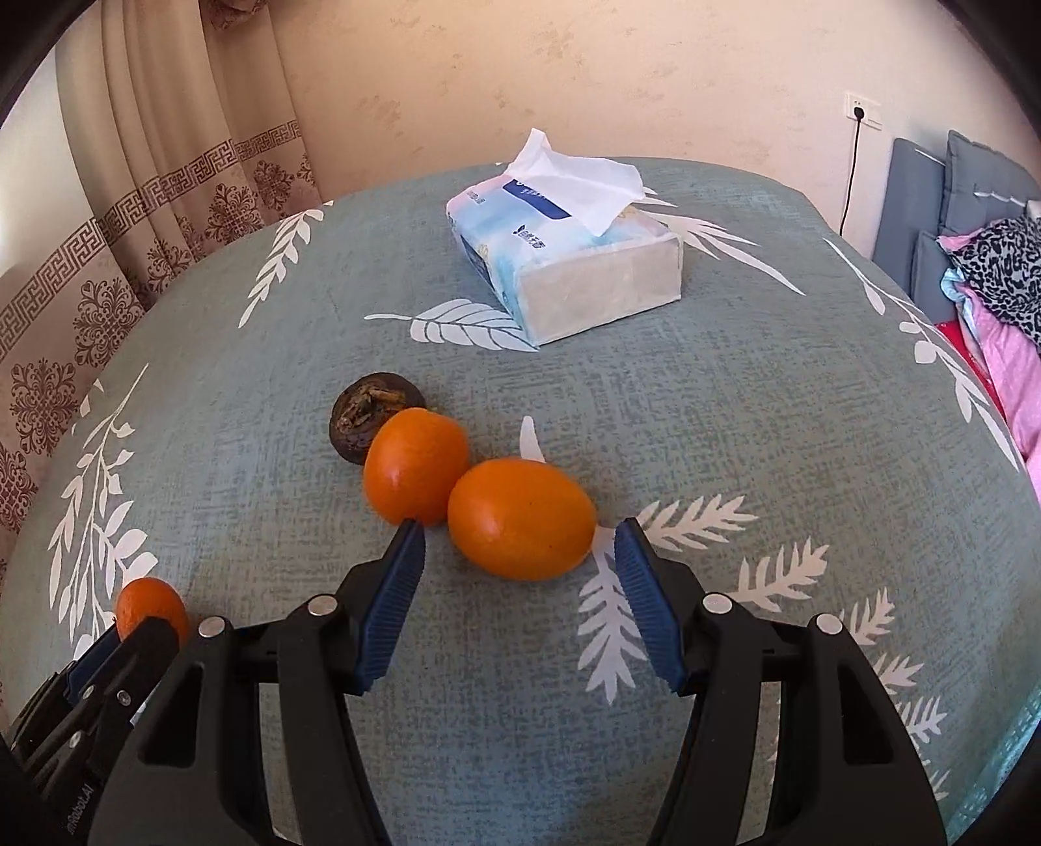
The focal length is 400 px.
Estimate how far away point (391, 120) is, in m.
0.697
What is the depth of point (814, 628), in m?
0.060
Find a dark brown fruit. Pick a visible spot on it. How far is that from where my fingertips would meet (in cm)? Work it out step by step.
Where the fingertips would meet: at (519, 537), depth ≈ 12.9 cm
Dark brown fruit: at (365, 417), depth ≈ 14.8 cm
Ahead = object depth - fingertip depth = 14.8 - 12.9 = 1.9 cm
Right of the fingertips ≈ -6.0 cm
Down from the fingertips ≈ -4.0 cm
Total distance = sqrt(ahead^2 + right^2 + down^2) = sqrt(1.9^2 + (-6.0)^2 + (-4.0)^2) = 7.5 cm
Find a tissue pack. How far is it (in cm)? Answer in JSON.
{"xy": [565, 261], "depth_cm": 16.0}
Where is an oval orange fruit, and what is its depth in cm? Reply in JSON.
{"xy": [521, 528], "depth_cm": 10.6}
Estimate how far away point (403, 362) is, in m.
0.194
